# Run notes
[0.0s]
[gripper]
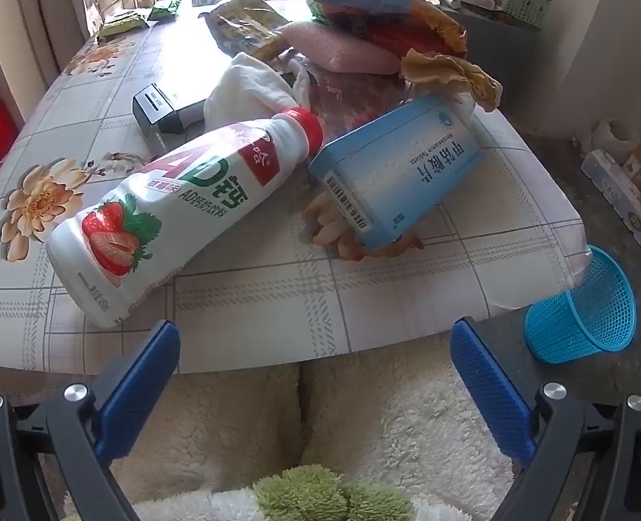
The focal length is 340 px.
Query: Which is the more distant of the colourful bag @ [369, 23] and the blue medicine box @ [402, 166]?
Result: the colourful bag
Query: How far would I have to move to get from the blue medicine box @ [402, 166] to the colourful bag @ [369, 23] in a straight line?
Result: ~205 mm
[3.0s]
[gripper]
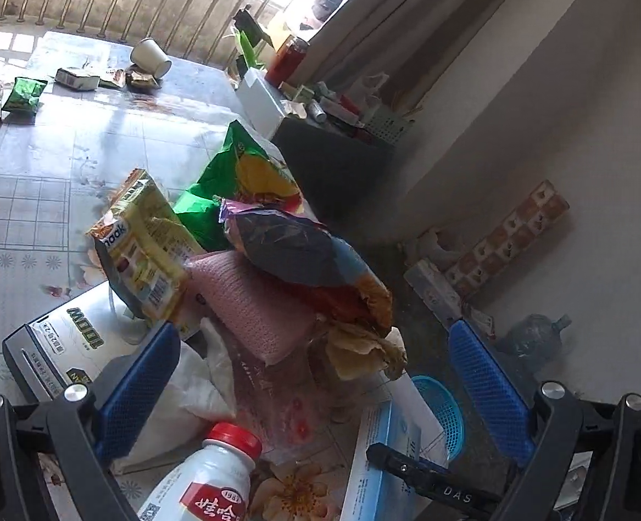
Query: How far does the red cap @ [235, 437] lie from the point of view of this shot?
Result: ~205 mm
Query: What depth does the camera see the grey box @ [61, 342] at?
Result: ~182 mm
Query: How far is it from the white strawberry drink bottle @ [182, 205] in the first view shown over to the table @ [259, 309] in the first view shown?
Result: ~81 mm
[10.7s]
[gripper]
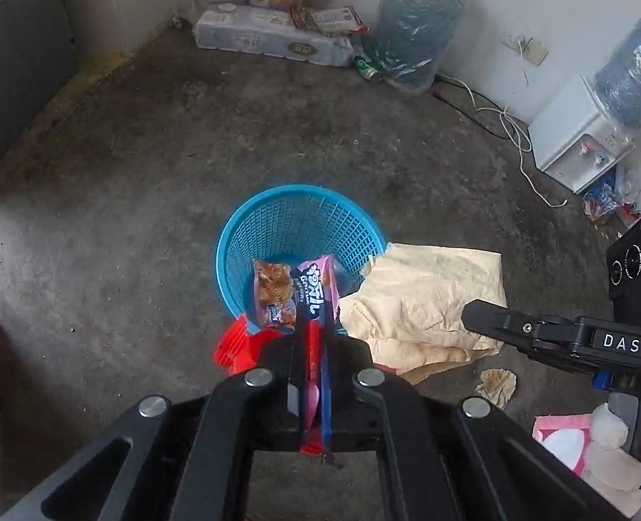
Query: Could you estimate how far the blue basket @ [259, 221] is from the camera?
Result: ~536 mm
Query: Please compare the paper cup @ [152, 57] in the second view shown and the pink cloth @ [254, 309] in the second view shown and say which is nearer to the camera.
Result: the pink cloth
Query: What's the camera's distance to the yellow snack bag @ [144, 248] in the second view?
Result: ~230 mm
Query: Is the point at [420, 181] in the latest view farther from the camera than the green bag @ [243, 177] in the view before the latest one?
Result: yes
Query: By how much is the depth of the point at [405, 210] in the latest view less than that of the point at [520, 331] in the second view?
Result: 523 mm
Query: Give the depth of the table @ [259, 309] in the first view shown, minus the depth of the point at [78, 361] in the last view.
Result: -305 mm
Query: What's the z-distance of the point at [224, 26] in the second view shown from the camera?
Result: ~1706 mm
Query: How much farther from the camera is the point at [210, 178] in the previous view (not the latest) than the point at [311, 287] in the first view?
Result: 174 mm
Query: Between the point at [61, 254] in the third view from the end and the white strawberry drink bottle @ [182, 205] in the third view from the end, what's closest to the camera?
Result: the point at [61, 254] in the third view from the end
